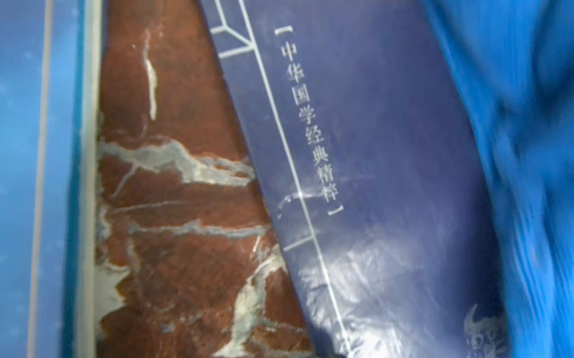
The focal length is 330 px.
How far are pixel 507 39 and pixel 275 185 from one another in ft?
0.259

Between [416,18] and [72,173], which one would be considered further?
[416,18]

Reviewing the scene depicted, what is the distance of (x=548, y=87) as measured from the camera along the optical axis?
87mm

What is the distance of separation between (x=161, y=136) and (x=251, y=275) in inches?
1.70

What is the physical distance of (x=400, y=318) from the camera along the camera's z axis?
0.334ft

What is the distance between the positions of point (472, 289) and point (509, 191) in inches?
1.33

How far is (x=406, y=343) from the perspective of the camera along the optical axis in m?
0.103

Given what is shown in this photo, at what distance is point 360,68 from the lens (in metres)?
0.098

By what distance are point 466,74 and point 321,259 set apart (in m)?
0.072

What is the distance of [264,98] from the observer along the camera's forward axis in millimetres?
94

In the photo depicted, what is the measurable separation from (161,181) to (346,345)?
0.229 ft

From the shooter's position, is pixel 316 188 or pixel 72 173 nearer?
pixel 72 173

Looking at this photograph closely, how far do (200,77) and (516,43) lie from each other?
0.297 ft

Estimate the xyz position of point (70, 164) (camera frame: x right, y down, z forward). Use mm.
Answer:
(-43, -3, 72)

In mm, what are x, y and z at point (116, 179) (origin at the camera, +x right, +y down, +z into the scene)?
(-42, 0, 88)

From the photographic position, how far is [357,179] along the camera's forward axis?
99mm

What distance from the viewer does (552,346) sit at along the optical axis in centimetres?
9.0

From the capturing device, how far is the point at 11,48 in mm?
71

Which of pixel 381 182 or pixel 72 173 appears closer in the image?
pixel 72 173

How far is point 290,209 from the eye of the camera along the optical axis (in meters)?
0.096

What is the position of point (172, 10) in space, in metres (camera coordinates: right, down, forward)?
(-0.028, -0.040, 0.089)
